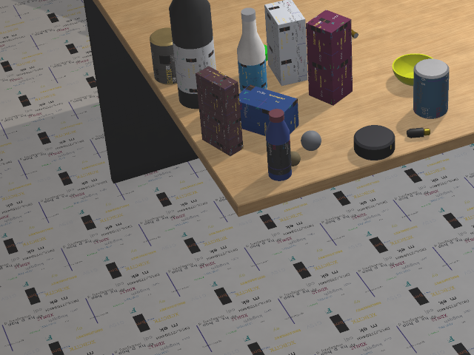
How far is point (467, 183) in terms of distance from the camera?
376.3 cm

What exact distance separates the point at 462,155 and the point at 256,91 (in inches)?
44.27

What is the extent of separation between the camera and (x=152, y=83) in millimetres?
3110

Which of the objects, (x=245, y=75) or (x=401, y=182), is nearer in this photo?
(x=245, y=75)

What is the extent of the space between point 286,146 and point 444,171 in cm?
118.2

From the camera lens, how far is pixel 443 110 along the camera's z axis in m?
2.908

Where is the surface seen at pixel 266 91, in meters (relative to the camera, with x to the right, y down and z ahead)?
(0.064, -0.184, 2.916)

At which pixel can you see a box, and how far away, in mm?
(261,106), 2874 mm

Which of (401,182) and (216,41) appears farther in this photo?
(401,182)

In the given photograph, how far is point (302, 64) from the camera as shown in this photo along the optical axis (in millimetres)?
3036

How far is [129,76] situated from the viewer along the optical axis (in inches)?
145.20

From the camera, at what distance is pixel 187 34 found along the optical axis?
288.8 centimetres

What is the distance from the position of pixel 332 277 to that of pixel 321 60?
764mm

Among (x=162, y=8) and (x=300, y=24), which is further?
(x=162, y=8)

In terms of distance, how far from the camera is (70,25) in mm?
4572

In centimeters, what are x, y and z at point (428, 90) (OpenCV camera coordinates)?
(40.1, -18.2, 286.8)

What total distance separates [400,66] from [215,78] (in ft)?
1.590

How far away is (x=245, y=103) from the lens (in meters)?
2.885
